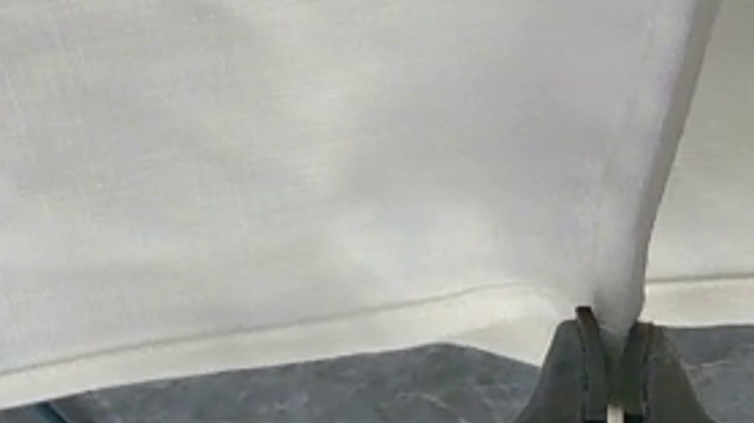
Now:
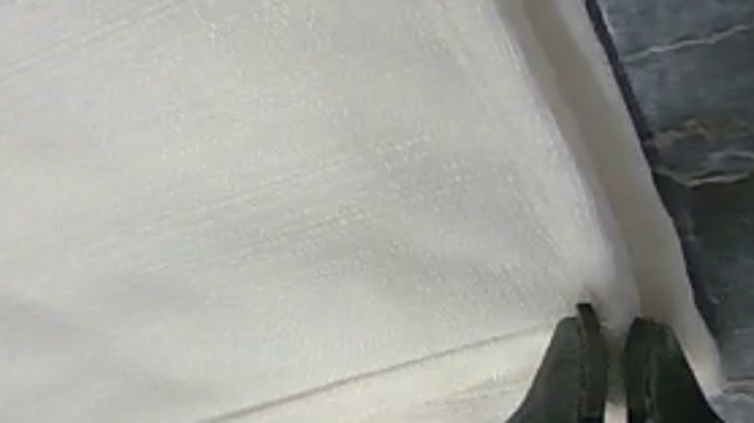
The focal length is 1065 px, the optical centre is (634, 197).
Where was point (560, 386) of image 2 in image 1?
on the gripper
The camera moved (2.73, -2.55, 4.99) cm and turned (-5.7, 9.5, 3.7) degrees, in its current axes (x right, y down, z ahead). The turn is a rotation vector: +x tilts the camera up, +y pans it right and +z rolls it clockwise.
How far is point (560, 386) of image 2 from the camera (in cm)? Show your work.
Match in image 1: it moves with the camera, so can't triangulate
Estimated depth ≈ 11.6 cm
